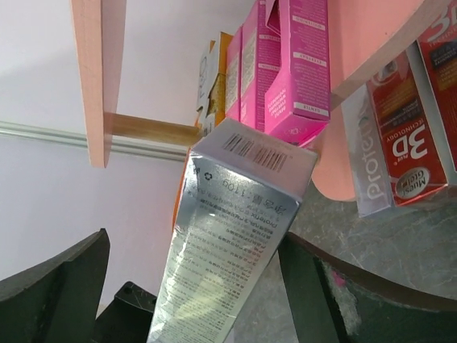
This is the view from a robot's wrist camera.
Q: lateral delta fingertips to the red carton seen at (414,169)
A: right: 7.9 in
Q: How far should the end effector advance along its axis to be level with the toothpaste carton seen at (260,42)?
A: 7.5 in
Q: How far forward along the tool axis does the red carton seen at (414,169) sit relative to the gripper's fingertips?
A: 4.7 in
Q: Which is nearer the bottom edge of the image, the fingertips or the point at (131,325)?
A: the point at (131,325)
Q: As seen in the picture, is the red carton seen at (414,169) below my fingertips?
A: no
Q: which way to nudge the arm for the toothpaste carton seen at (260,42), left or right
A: right
